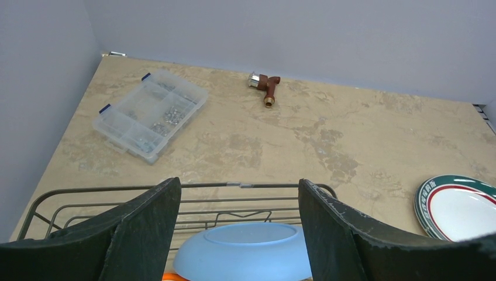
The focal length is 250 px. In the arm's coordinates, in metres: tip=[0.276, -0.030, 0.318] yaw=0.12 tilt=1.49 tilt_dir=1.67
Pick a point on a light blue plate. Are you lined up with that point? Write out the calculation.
Light blue plate: at (240, 252)
Where the gripper would land, going straight down: (219, 249)
Gap right in the picture: about 0.021 m
Gap up in the picture: about -0.004 m
Picture right, in the arm's axes = (cos(yaw), sin(yaw)) = (cos(0.12), sin(0.12)) = (0.993, 0.120)
Picture up, in the arm's axes = (-sin(yaw), cos(yaw)) = (-0.120, 0.993)
Move = gap right * picture right + gap up * picture up = 0.021 * (0.993, 0.120) + (-0.004) * (-0.120, 0.993) = (0.021, -0.001) m
Target = tip + move = (0.276, -0.030) + (0.021, -0.001) = (0.297, -0.031) m
Distance to move = sqrt(0.021^2 + (-0.001)^2) = 0.021 m
Lined up (within 0.02 m)? 0.021 >= 0.02, so no
